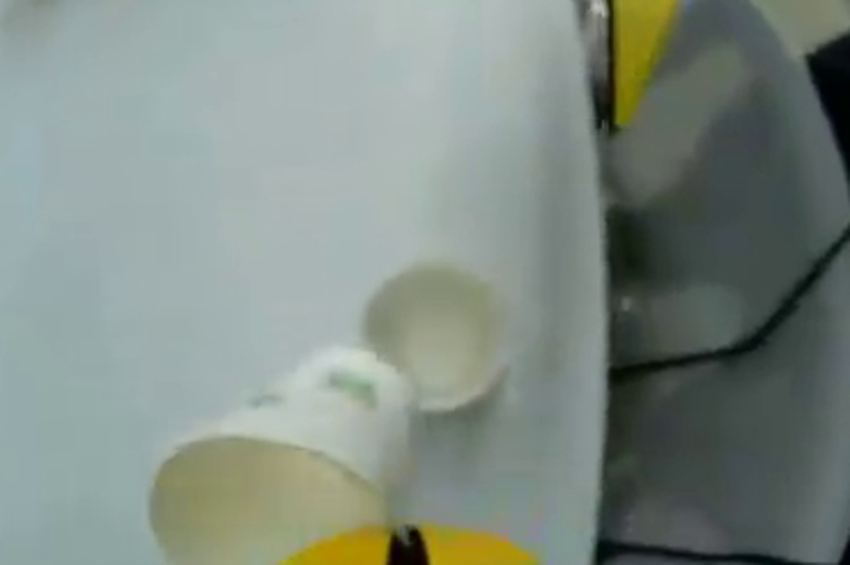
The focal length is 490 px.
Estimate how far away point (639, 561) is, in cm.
28.8
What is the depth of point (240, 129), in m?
0.39
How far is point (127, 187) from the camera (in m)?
0.40
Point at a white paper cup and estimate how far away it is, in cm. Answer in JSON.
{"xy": [433, 320], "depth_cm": 25.2}
